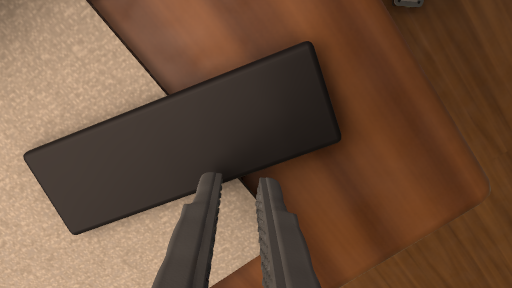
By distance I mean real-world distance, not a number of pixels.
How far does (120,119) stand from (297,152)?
10.2cm

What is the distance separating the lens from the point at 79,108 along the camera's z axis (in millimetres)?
173

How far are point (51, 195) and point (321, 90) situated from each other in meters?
0.171

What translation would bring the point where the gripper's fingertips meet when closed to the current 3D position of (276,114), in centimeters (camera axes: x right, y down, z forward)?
(2.1, -4.1, -0.1)

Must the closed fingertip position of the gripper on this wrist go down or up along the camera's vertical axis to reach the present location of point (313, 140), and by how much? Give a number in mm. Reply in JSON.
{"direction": "up", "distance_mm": 27}

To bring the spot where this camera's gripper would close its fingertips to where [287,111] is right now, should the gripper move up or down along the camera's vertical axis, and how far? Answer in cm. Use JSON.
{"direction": "up", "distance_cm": 4.3}

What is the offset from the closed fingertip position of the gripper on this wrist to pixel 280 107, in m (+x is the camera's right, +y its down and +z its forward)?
(0.023, -0.045, -0.002)

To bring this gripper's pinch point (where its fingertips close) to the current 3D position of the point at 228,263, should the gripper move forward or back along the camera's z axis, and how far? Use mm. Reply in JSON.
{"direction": "forward", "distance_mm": 37}

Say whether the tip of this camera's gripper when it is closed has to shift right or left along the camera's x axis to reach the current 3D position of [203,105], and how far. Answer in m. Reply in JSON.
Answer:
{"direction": "left", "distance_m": 0.020}

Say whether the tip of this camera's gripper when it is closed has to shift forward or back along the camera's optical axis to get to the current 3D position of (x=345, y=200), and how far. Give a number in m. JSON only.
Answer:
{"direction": "forward", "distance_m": 0.029}

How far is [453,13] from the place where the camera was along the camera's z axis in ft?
2.951

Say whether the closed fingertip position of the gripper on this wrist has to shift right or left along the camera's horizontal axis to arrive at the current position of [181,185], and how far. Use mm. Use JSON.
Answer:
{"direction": "left", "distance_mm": 35}

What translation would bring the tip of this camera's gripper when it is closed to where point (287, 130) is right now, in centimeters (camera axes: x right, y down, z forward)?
(2.7, -3.3, 0.2)

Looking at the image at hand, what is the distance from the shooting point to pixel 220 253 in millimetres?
200

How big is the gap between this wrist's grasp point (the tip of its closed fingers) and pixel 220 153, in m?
0.023

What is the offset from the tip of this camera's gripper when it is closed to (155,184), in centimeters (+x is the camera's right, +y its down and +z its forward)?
(-5.1, -0.1, 1.2)

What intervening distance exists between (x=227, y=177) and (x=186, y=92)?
5.4 cm

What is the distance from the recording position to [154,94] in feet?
0.559

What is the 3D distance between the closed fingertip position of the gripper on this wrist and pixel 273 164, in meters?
0.025

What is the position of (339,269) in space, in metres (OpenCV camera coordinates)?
(0.059, 0.089, 0.211)
